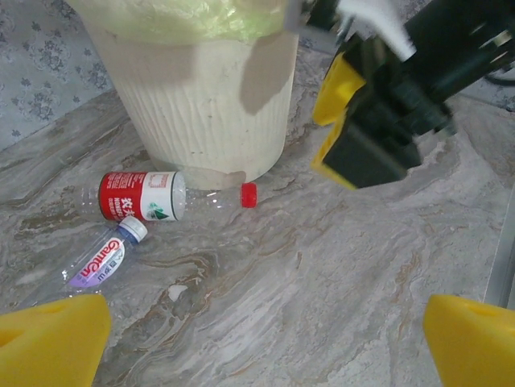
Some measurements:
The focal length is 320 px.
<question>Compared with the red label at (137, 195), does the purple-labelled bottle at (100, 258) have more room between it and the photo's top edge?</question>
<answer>yes</answer>
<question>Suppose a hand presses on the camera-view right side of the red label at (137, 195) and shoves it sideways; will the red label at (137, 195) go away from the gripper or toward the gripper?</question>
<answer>away from the gripper</answer>
